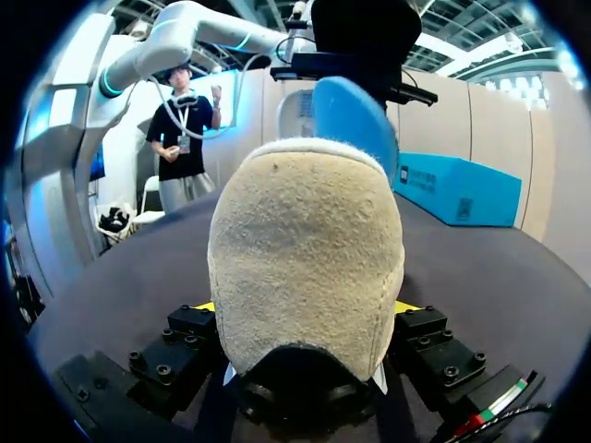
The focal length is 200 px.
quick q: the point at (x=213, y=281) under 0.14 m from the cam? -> Yes.
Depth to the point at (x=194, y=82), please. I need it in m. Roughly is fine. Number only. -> 1.37
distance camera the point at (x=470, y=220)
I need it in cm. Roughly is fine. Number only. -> 32
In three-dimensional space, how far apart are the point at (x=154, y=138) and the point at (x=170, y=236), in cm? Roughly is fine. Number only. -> 116
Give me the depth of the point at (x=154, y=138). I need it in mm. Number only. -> 887
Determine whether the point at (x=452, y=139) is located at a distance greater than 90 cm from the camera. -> Yes.
